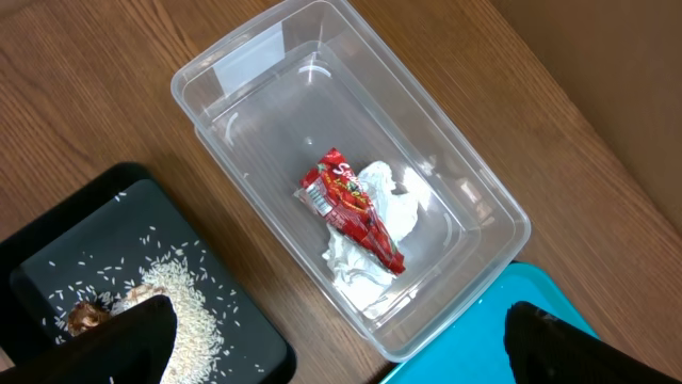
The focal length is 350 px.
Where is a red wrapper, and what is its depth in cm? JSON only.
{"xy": [335, 196], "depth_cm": 33.7}
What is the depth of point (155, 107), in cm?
39.1
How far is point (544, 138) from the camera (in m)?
0.463
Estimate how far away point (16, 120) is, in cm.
36.7
